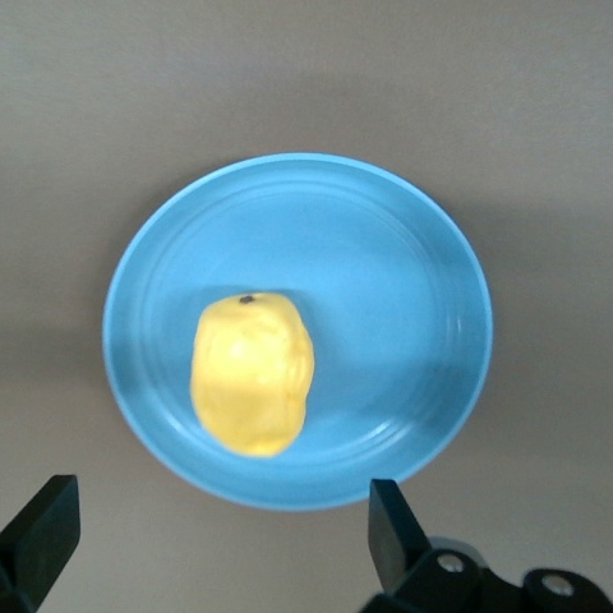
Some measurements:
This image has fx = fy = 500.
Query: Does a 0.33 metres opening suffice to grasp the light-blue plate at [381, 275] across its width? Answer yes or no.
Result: yes
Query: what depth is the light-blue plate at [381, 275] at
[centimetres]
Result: 25.6 centimetres, roughly.
